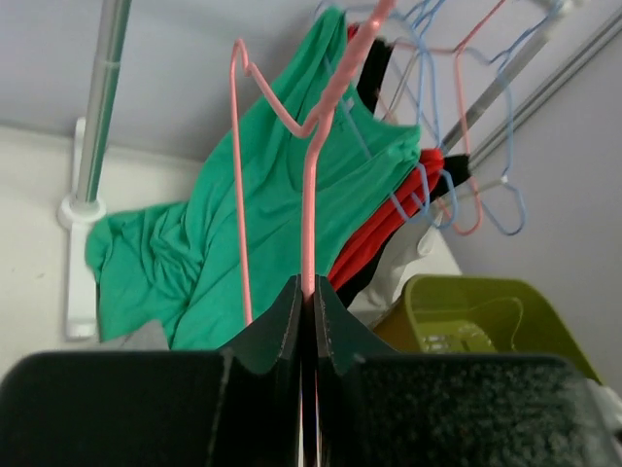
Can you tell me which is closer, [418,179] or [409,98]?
[418,179]

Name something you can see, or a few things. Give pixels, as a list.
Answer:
- hanger (306, 224)

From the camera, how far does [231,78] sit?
1.999 feet

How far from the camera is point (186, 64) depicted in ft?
1.959

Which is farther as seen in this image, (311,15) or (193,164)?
(193,164)

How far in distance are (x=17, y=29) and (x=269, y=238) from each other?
43.0cm

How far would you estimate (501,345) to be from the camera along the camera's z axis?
2.505ft

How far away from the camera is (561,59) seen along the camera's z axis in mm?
790

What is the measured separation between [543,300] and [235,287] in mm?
566

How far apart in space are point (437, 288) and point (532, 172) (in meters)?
0.454

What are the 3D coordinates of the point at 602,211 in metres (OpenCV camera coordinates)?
(0.568, -0.055, 0.741)

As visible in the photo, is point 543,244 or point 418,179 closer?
point 418,179

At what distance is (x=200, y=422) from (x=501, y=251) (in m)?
0.995

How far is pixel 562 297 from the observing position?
788mm

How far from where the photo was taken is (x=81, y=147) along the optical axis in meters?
0.587

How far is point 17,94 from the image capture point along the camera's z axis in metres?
0.559

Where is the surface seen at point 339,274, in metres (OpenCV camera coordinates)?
(0.036, 0.047, 0.514)

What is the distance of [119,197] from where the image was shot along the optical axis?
0.592m
